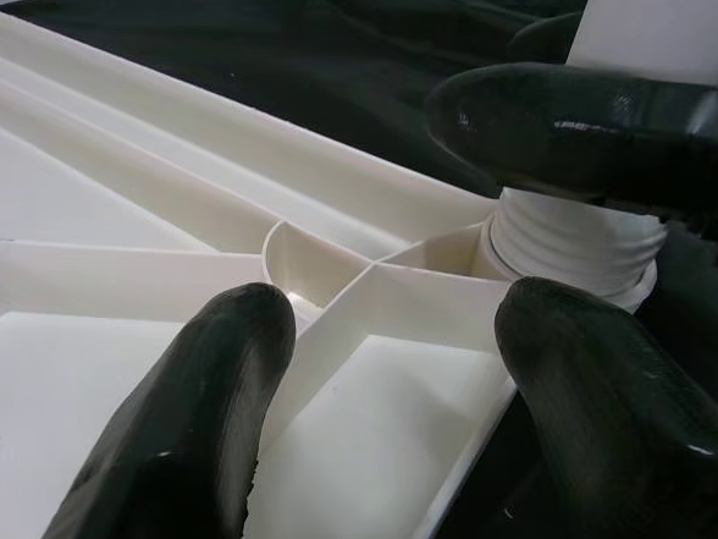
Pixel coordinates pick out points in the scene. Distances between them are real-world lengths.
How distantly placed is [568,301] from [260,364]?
2.02 inches

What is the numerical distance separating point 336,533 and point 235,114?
17.2 cm

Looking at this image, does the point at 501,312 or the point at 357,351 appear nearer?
the point at 501,312

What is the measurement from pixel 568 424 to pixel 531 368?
1.6 cm

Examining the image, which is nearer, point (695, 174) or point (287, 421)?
point (695, 174)

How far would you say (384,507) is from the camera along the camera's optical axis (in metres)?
0.12

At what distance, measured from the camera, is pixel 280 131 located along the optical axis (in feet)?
0.68

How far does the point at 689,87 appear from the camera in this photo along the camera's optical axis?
8.6 cm

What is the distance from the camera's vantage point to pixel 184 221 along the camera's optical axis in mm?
209

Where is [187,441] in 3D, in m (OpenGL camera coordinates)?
(-0.021, -0.021, -0.059)

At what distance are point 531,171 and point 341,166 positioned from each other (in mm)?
111

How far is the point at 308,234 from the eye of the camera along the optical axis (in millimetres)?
163

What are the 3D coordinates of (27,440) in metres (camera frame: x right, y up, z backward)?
(-0.093, -0.048, -0.136)

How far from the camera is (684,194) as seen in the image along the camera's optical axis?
9.1 centimetres

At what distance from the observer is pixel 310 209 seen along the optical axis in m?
0.21

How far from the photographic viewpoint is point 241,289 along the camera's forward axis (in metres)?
0.09

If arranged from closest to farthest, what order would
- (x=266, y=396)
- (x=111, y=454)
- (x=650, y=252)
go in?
(x=111, y=454)
(x=266, y=396)
(x=650, y=252)

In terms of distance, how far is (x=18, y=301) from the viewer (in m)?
0.17

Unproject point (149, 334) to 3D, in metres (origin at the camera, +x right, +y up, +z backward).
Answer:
(-0.071, -0.022, -0.166)

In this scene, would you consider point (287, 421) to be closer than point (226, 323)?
No

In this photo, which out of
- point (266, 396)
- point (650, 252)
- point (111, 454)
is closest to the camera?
point (111, 454)

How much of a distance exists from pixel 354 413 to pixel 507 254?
66mm

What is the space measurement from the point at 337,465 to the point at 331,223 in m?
0.10
